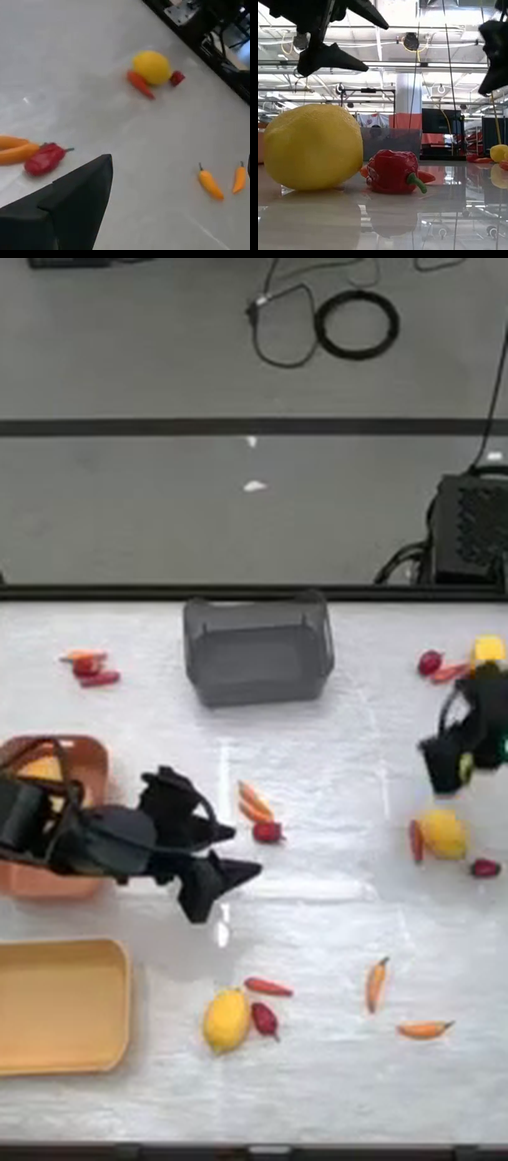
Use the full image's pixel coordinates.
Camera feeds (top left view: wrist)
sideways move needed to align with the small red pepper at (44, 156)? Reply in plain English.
Roughly 120 millimetres to the left for the small red pepper at (44, 156).
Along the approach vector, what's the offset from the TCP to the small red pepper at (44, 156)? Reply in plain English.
Roughly 95 millimetres ahead of the tips.
